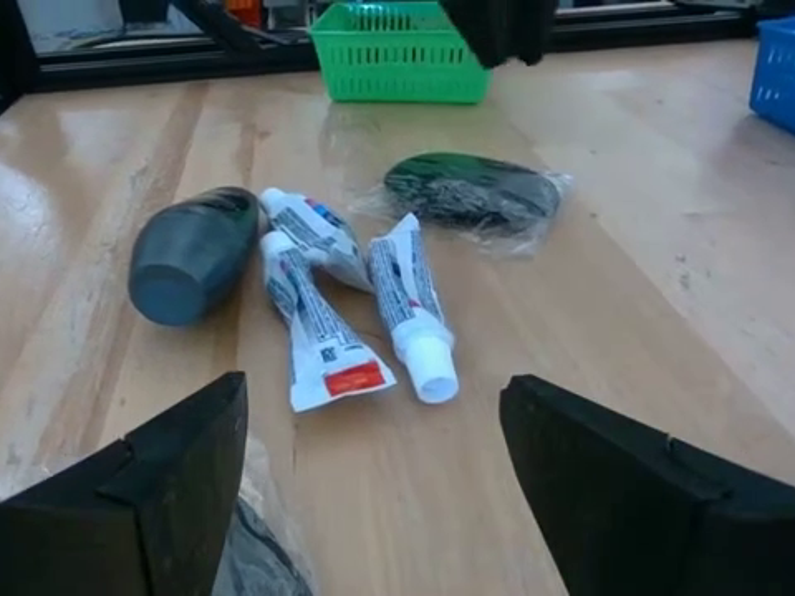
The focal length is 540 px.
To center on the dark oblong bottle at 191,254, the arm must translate left.
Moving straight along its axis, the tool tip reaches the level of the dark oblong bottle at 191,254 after 0.108 m.
